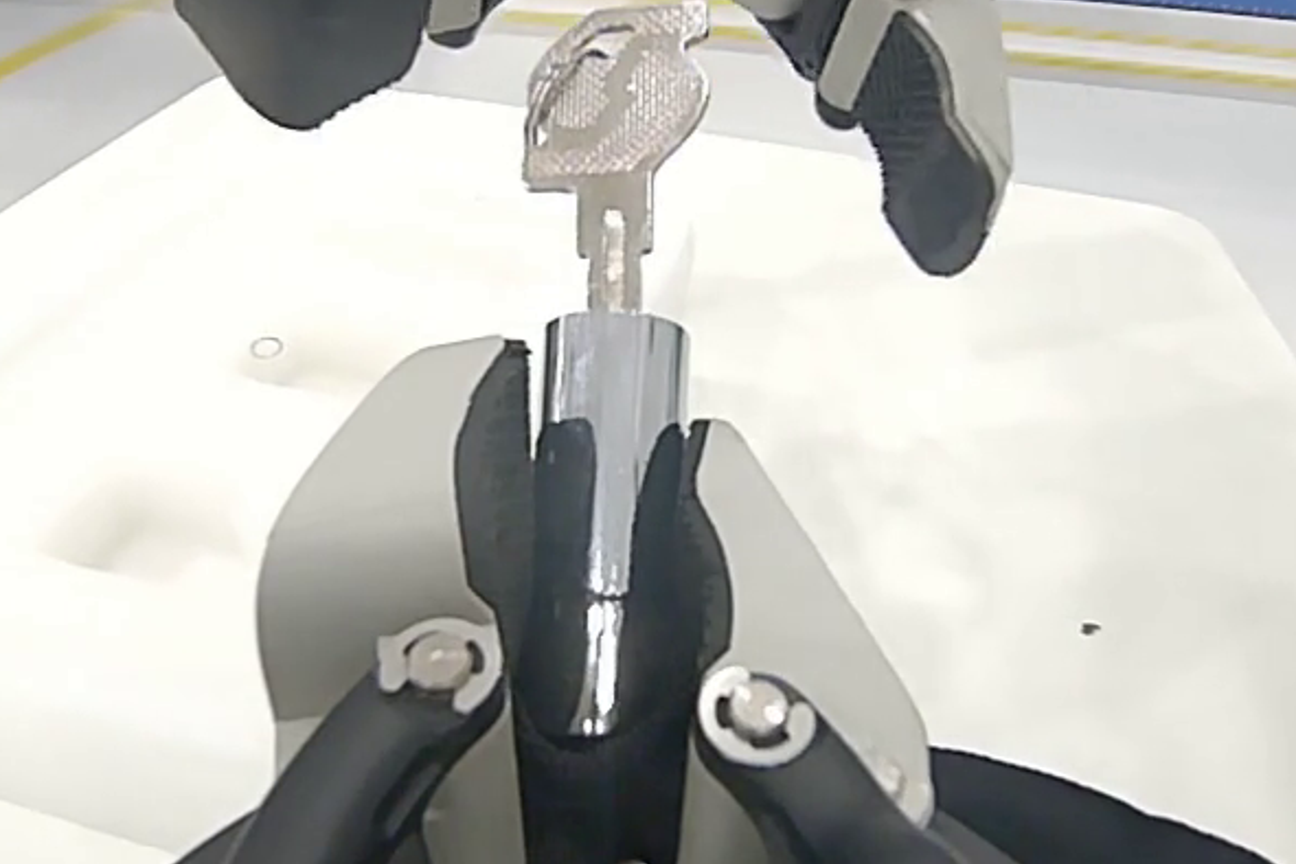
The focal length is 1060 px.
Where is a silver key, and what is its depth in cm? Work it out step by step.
Location: (621, 91)
Endpoints: (524, 145), (670, 157)
Size in pixels = √((670 - 524)² + (157 - 145)²) = 146 px
True size ≈ 2.0 cm
Distance from the camera = focal length · true size / size in pixels = 1060 · 2.0 / 146 = 14.5 cm
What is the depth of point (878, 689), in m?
0.093
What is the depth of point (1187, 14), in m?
2.774
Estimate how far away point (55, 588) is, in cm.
25.4
